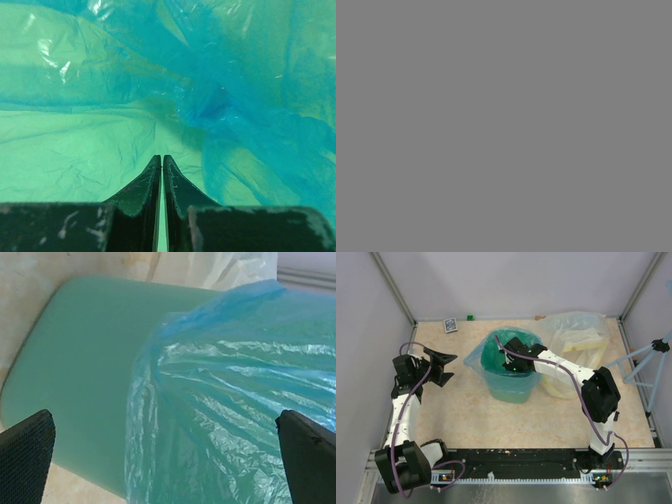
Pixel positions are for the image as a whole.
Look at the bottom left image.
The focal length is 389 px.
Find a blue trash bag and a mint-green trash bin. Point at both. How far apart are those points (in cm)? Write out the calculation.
Blue trash bag: pixel (238, 423), depth ≈ 24.7 cm
Mint-green trash bin: pixel (85, 388), depth ≈ 29.6 cm
Gap in the image plane ≈ 11.0 cm
Depth gap = 29.6 - 24.7 = 4.9 cm
Total distance = √(gap in the image plane² + depth gap²) = √(11.0² + 4.9²) = 12.0 cm
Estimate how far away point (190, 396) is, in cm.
25.5
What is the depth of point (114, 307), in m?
0.32
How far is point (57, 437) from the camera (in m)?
0.31
